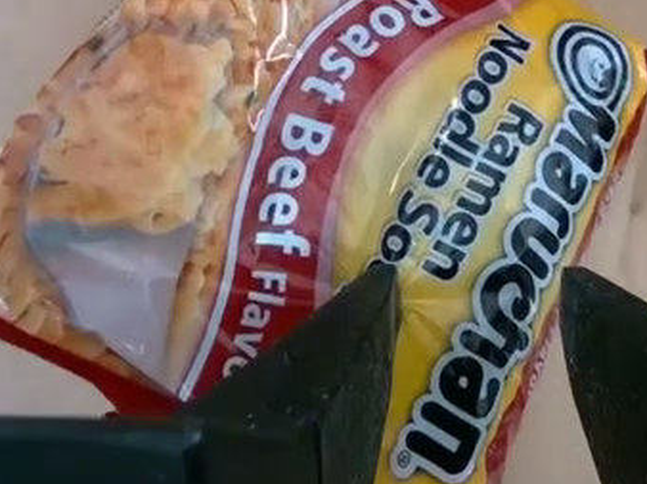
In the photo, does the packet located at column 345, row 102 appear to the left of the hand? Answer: yes
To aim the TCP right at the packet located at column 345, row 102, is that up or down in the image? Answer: up
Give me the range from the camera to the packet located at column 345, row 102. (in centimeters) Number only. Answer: 12.0
